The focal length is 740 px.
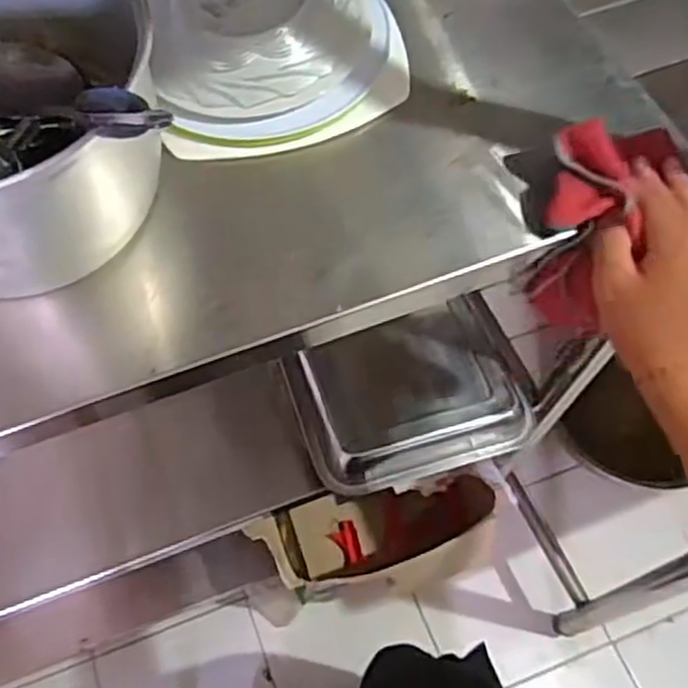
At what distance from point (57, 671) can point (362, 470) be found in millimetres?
880

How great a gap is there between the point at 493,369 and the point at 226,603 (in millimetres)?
823

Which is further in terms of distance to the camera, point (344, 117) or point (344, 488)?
point (344, 488)

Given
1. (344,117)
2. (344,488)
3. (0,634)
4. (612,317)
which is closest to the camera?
(612,317)

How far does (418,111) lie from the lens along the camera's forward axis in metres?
0.610

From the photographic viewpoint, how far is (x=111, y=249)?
1.679ft

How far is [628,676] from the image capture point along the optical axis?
1435 millimetres

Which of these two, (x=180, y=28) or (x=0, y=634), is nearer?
(x=180, y=28)

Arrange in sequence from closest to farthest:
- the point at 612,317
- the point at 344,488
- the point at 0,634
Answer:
the point at 612,317 < the point at 344,488 < the point at 0,634

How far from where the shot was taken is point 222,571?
141.0cm

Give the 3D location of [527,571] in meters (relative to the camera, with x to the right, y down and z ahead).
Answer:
(0.330, 0.417, 1.488)

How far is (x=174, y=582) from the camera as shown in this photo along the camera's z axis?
55.21 inches

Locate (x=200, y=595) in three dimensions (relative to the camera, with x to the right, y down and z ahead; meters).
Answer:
(-0.273, 0.461, 1.404)

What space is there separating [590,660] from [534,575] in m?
0.165

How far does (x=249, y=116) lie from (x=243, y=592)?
1.100m

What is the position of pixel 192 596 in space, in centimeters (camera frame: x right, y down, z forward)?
(-29.0, 46.5, 141.1)

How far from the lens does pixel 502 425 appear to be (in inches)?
33.71

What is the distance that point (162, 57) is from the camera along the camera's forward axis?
54.1 cm

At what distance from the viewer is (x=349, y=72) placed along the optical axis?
0.553 meters

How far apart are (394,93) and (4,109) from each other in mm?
303

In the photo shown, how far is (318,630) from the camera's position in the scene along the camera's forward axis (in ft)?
4.757

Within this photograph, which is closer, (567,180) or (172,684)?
(567,180)

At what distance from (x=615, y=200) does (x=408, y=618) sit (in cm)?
110.1
